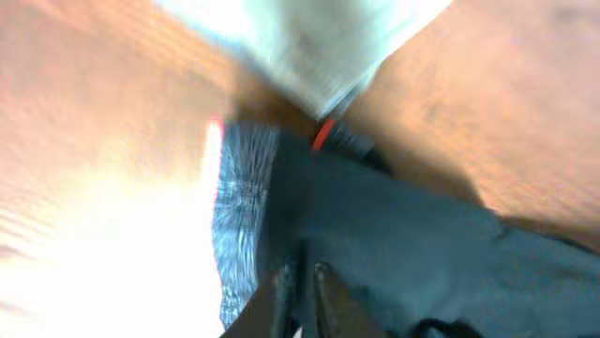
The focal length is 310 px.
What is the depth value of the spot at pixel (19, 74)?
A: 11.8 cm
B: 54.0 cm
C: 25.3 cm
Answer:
C
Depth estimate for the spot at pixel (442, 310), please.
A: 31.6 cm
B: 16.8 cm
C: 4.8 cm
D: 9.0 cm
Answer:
A
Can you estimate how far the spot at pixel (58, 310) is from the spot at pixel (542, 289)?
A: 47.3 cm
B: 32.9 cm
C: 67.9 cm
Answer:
A
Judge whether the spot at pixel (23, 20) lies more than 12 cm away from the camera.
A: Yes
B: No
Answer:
A
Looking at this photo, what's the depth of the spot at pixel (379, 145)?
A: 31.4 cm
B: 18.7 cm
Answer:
A
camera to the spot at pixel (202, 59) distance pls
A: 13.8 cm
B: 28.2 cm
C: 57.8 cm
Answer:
B
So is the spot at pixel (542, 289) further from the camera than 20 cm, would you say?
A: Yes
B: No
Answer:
A
